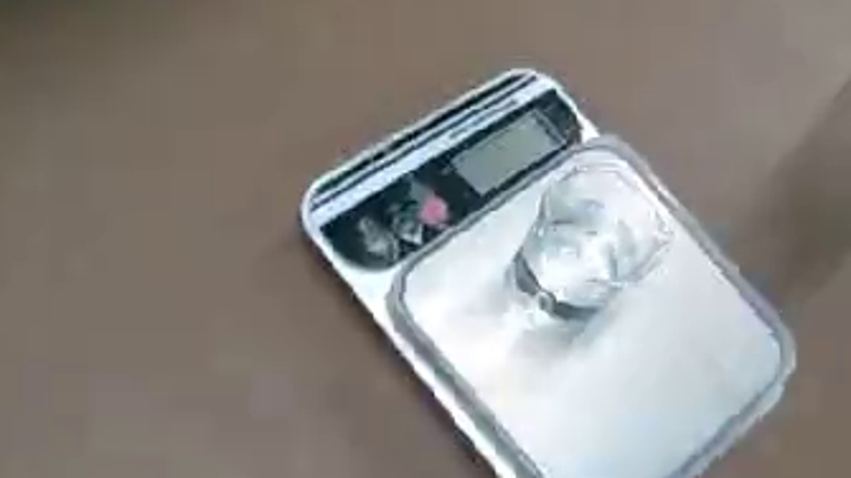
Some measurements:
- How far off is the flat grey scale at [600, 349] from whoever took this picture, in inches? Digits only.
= 17.0
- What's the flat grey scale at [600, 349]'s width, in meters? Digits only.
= 0.205
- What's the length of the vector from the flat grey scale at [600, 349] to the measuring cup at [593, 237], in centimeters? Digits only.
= 5.2
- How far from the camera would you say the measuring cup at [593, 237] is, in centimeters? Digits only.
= 44.4
